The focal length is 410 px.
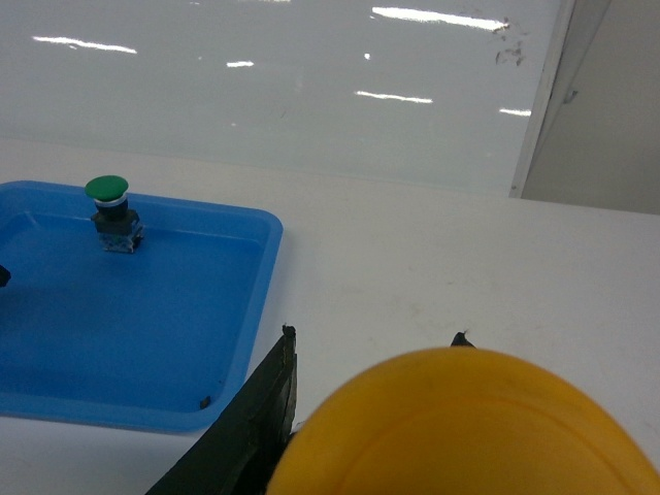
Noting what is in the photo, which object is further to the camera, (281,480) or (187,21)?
(187,21)

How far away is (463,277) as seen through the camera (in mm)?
480

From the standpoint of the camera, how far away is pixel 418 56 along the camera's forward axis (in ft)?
1.869

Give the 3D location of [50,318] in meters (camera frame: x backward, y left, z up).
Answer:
(-0.368, 0.257, -0.053)

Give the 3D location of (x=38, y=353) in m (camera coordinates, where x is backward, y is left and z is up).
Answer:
(-0.341, 0.247, -0.079)

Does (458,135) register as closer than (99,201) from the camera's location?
No

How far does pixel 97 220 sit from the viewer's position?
0.408m

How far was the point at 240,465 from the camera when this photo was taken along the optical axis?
0.064 meters

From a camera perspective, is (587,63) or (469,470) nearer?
(469,470)

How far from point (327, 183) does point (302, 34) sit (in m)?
0.201

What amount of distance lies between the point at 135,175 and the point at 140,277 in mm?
209

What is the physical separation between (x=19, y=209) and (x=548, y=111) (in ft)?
2.292

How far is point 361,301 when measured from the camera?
0.432m

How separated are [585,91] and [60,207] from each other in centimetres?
70.2

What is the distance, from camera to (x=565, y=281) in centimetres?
49.8

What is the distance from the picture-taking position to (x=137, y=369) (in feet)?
1.111

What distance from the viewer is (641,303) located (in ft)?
1.582

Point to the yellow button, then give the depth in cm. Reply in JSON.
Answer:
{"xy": [463, 433], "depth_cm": 6.0}
